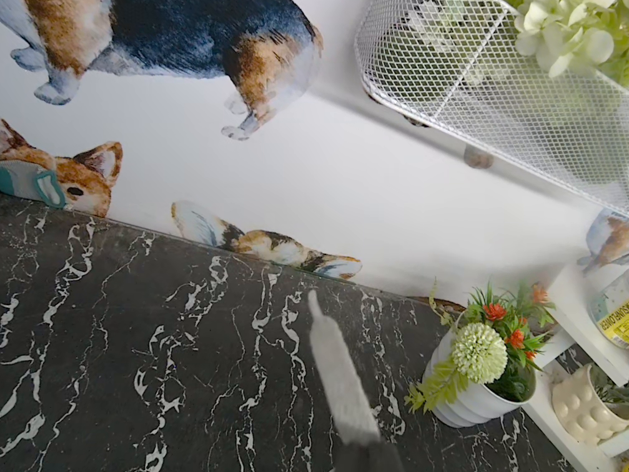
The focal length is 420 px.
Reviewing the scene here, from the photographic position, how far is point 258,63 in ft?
1.524

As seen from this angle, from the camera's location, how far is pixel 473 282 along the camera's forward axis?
71.7 cm

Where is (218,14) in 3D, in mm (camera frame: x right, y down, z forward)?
(-92, -207, 433)

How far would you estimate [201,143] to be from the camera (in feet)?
1.722

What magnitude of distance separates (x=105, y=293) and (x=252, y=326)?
6.63 inches

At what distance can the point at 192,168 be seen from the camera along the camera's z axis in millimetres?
548

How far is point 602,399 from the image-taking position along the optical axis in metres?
0.601

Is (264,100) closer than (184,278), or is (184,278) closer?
(264,100)

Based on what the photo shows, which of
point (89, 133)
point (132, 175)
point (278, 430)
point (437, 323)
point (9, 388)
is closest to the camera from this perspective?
point (9, 388)

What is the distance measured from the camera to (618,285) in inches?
22.11

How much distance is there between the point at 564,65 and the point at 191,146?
1.338 ft

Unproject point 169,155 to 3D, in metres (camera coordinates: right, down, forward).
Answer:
(-0.170, -0.092, 0.535)

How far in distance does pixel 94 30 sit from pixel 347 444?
474 millimetres

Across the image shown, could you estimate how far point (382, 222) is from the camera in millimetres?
619

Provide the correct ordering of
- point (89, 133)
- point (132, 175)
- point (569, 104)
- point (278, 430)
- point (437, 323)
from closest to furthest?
point (569, 104), point (278, 430), point (89, 133), point (132, 175), point (437, 323)

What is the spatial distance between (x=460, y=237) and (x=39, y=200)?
0.574m

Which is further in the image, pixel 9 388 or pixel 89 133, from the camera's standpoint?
pixel 89 133

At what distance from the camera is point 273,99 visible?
49.1cm

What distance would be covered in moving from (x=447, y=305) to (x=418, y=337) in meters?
0.118

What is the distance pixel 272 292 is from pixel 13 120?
34.3 centimetres

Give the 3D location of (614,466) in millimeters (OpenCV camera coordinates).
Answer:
(483, 347, 616)

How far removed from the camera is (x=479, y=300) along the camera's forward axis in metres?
0.539

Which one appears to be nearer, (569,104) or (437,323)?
(569,104)
